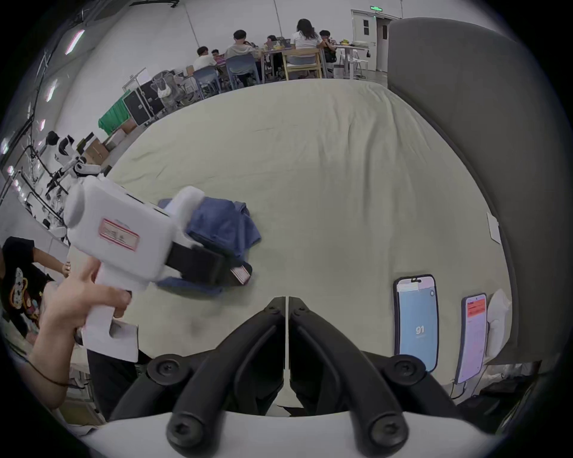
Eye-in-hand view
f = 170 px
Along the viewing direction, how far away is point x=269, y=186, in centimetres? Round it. 35
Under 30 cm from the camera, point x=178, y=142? no
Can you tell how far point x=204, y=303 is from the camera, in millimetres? 243
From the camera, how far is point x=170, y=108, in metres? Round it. 2.51
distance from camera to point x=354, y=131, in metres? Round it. 0.42
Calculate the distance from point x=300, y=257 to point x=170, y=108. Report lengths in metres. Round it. 4.34
